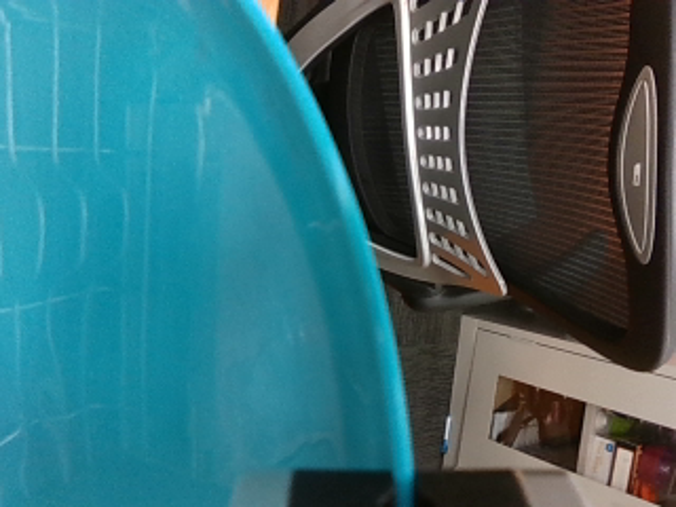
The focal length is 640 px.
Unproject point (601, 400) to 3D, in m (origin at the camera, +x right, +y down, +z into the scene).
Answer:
(0.691, 0.406, 1.785)

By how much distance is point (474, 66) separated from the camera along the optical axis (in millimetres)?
746

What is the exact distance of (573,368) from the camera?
1827mm

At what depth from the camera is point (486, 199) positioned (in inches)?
30.71

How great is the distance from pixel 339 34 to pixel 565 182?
374 mm

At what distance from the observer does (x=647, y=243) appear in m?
0.592

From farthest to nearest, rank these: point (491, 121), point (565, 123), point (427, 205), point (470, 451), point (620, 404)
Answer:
point (470, 451) → point (620, 404) → point (427, 205) → point (491, 121) → point (565, 123)

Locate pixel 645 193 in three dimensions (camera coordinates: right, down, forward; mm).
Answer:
(262, -52, 575)

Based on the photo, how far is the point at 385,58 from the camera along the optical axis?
93.4 cm

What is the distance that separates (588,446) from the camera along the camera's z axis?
1.829 metres

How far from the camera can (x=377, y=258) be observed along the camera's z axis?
97.9cm

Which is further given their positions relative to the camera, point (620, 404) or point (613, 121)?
point (620, 404)

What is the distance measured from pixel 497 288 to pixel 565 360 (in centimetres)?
114.3

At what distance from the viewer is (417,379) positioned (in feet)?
6.279

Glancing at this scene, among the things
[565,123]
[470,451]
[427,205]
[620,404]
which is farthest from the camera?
[470,451]

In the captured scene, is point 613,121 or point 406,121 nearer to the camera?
point 613,121

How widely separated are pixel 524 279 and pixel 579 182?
163mm

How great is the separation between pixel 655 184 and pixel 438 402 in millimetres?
1536

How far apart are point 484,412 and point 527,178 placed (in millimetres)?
1398

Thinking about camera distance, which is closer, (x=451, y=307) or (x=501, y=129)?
(x=501, y=129)

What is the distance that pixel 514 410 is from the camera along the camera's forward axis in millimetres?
2072

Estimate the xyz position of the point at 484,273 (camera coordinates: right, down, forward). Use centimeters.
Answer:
(17.2, 2.7, 82.1)

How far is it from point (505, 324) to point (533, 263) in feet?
4.020
